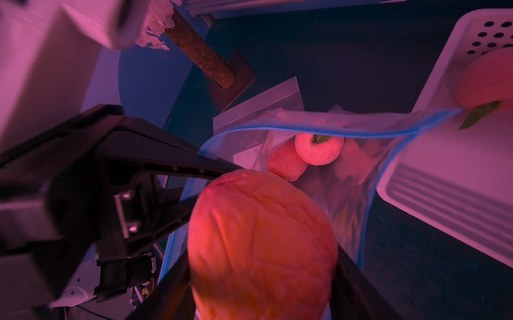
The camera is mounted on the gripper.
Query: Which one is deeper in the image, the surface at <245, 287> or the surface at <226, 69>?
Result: The surface at <226, 69>
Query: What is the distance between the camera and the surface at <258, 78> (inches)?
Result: 19.8 inches
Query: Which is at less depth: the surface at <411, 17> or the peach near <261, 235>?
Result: The peach near <261, 235>
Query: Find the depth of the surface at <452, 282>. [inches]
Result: 9.0 inches
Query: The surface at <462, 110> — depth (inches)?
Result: 10.4 inches
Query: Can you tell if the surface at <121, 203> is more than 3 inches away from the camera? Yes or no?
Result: Yes
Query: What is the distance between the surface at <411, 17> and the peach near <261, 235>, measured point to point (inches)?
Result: 19.0 inches
